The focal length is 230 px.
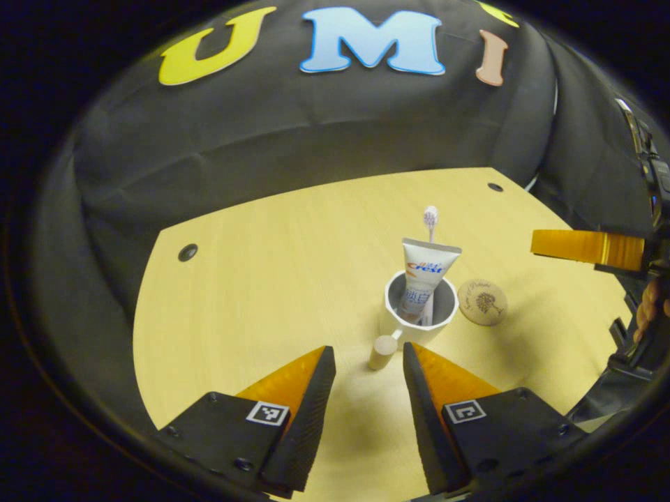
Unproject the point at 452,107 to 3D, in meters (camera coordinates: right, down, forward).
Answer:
(0.356, -0.539, 0.508)

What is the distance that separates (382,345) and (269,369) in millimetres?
190

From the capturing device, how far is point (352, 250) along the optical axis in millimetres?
447

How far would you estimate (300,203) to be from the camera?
23.52 inches

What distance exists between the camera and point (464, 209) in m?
0.53

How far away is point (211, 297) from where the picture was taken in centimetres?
38.1

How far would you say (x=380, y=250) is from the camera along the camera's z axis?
0.44 metres

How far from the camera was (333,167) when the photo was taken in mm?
639

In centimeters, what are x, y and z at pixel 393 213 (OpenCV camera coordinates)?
(14.3, -10.8, 53.4)

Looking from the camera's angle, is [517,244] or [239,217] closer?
[517,244]

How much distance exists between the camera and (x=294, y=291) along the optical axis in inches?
15.10

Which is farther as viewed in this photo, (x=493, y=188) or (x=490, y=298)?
(x=493, y=188)

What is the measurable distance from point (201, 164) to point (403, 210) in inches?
23.33

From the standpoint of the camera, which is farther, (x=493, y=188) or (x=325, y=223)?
(x=493, y=188)

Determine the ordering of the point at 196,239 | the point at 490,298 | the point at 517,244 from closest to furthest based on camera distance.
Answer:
the point at 490,298 < the point at 517,244 < the point at 196,239

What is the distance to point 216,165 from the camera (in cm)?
54.0

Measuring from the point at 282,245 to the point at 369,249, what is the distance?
0.615ft

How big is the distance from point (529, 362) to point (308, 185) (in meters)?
0.75

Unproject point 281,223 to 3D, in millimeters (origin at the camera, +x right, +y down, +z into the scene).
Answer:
(-132, -76, 535)

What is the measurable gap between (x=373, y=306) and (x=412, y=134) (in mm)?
600

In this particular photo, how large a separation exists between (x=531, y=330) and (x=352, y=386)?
1.082 ft

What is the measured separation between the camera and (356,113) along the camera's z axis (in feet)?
1.66

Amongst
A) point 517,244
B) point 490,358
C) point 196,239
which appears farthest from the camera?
point 196,239
